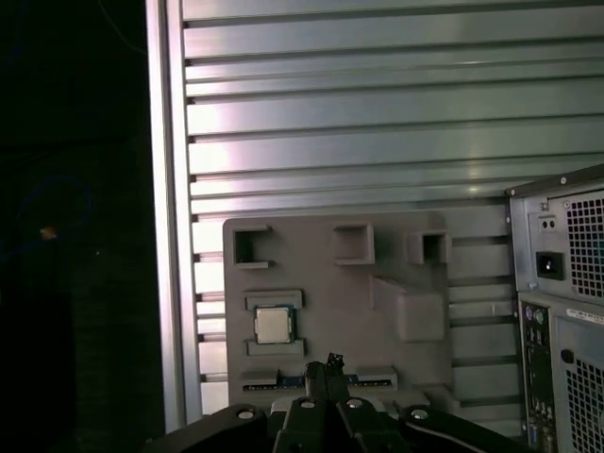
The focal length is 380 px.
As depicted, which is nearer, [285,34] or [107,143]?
[285,34]

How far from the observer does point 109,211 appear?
1.244 meters

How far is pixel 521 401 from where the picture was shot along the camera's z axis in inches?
14.51

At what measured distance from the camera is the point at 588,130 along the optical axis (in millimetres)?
377

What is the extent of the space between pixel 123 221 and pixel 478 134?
1.161 metres

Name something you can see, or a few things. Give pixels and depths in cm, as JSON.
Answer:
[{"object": "cpu", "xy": [273, 325], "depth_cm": 35.4}, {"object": "counter", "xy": [378, 142], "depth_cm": 37.9}, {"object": "case", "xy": [567, 310], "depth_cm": 29.3}, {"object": "fixture", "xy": [330, 293], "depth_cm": 36.7}]

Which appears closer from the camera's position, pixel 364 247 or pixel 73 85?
pixel 364 247

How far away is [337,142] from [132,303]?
1.090 m

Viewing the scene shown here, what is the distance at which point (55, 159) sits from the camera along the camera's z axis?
4.113 feet

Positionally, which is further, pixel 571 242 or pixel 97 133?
pixel 97 133

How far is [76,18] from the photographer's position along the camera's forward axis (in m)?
1.272

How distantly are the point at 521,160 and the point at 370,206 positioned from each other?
161mm

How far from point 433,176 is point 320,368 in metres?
0.281

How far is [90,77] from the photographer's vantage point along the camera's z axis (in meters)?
1.262

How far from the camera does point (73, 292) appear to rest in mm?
1237

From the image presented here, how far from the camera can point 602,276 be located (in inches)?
10.85

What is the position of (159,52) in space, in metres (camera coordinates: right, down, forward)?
(-0.144, -0.184, 0.381)

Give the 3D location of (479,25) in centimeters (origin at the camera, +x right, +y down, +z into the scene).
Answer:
(18.4, -21.2, 38.0)
